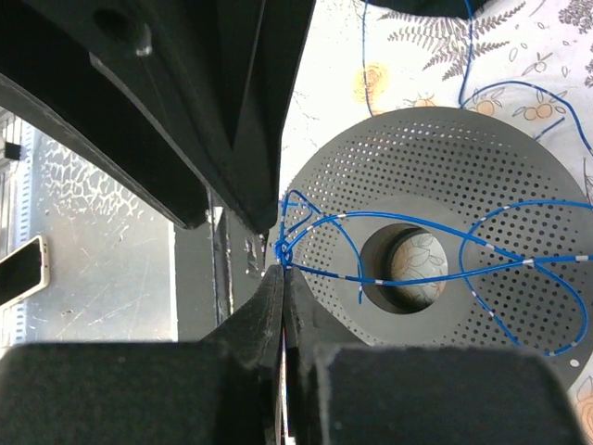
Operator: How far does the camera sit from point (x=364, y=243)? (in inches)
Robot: about 10.1 inches
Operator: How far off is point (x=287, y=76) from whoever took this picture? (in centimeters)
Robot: about 11.5 centimeters
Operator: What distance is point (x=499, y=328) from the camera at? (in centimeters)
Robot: about 21.0 centimeters
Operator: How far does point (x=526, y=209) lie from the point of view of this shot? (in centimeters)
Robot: about 21.1 centimeters
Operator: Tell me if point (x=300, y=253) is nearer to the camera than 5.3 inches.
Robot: nope
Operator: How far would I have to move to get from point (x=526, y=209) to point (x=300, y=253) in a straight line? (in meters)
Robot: about 0.139 meters
